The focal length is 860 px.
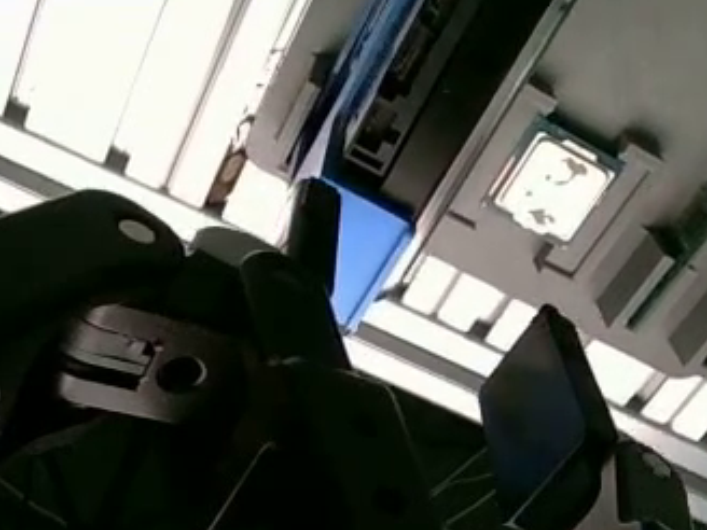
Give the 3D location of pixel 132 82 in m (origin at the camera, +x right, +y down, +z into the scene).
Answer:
(-0.080, -0.066, 0.317)

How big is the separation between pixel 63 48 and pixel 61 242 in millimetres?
237

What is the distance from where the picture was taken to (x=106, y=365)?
0.101 m

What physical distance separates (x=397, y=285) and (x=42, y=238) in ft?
0.844

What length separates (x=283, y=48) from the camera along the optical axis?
1.017 ft

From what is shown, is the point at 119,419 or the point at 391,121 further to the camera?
the point at 391,121

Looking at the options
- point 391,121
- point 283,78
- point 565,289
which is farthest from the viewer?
point 565,289

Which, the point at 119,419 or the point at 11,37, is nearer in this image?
the point at 119,419

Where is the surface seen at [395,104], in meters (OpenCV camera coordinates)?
(0.008, -0.029, 0.159)

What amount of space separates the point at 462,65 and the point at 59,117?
8.35 inches

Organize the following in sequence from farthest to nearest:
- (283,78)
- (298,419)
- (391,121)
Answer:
1. (283,78)
2. (391,121)
3. (298,419)

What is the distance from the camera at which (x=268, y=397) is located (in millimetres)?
96

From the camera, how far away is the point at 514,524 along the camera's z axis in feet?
0.403

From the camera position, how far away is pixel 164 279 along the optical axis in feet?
0.347

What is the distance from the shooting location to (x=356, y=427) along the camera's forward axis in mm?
88

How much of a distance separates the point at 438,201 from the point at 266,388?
0.084 m

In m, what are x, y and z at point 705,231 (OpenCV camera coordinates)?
(0.123, -0.011, 0.299)

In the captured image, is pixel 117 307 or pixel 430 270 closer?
pixel 117 307

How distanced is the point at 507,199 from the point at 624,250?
0.174 ft

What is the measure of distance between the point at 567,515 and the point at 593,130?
21.3cm

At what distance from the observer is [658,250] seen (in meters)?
0.311

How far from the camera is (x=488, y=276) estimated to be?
1.104ft

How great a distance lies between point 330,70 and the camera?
0.289 meters
